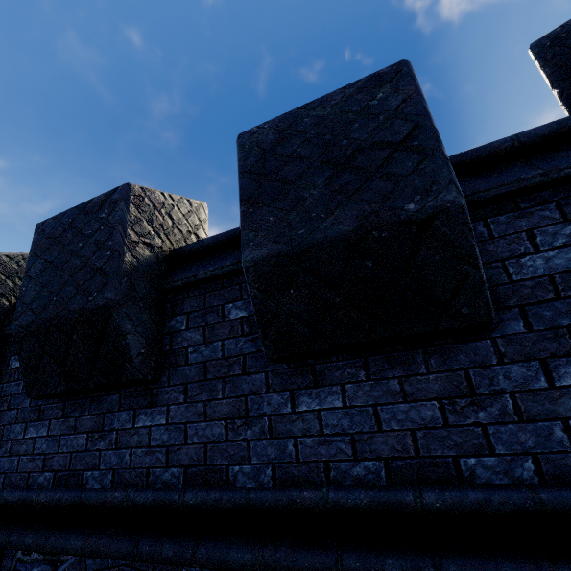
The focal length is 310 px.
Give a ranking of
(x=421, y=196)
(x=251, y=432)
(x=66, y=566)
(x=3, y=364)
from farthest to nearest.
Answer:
(x=3, y=364) → (x=66, y=566) → (x=251, y=432) → (x=421, y=196)

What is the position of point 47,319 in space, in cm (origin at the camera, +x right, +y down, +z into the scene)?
(-210, 29, 273)

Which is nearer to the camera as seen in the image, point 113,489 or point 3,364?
point 113,489

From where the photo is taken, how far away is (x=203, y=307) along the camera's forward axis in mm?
2721

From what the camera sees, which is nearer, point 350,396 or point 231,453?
point 350,396

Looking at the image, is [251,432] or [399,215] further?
[251,432]

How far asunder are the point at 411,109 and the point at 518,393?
1766 millimetres

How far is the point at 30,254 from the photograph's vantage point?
315 centimetres

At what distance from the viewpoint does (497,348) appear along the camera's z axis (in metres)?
1.78

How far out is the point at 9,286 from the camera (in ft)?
13.1

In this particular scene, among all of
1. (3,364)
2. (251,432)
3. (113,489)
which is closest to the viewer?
(251,432)

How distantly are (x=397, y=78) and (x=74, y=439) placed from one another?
13.1 ft

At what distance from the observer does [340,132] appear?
2052 millimetres

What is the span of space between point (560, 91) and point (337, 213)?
2.10m

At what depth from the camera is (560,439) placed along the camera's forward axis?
5.16 feet

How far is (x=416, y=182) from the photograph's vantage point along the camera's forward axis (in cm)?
174

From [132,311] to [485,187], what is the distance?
2.76m

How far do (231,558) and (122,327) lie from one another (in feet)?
5.90

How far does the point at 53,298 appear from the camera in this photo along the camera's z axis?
2761 mm

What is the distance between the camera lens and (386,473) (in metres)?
1.83

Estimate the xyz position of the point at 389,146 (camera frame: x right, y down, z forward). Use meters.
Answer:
(0.64, -0.86, 1.87)

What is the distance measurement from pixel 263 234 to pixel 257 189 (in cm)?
38

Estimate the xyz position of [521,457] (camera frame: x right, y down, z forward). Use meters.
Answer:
(1.23, 0.89, 1.61)
